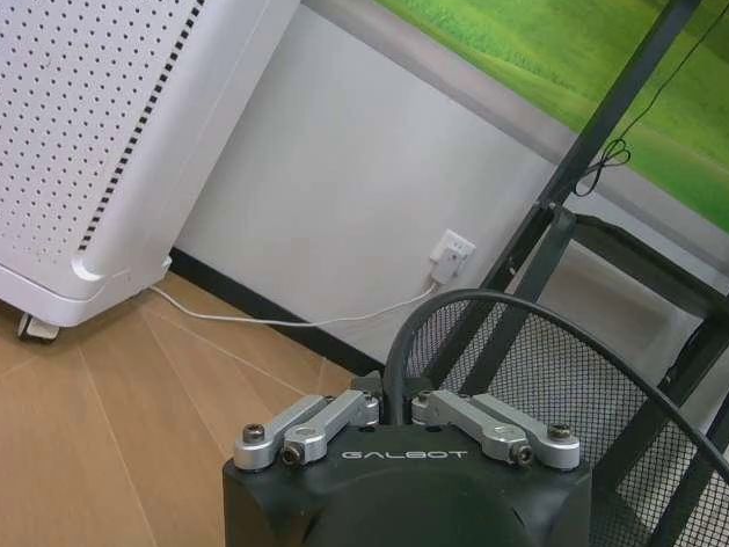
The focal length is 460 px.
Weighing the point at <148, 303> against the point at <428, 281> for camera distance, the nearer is the point at <148, 303>.
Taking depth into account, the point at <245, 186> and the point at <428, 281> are 495 mm apart.
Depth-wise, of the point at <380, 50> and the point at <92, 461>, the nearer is the point at <92, 461>.
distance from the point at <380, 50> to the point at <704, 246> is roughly 913 mm
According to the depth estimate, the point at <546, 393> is 1189 mm from the camera.
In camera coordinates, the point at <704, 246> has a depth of 1111 mm.
